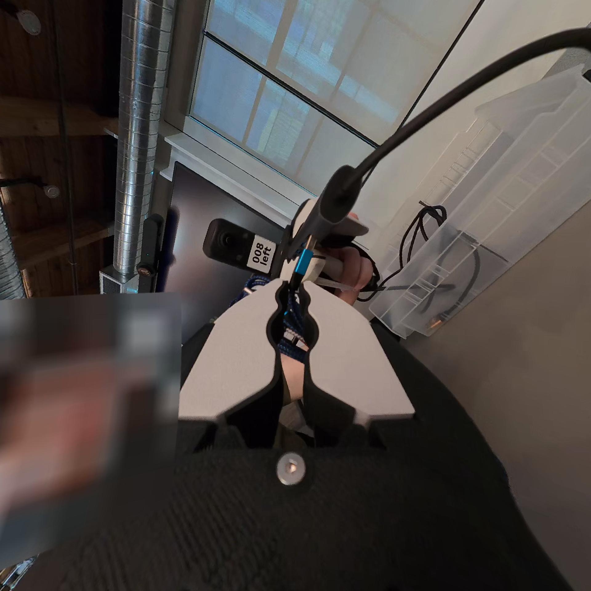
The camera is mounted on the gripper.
What distance separates the point at (252, 176) from the camera?

2.87 m

Camera-to-point at (275, 24) range?

2.20 m

Range to the point at (577, 532)?

0.14 m

Which has the lower depth value, the point at (60, 113) or the point at (410, 422)?

The point at (410, 422)

Distance of the point at (188, 72) from camera < 6 m? True or false?

True

distance from camera to the point at (227, 109)?

2.64 m

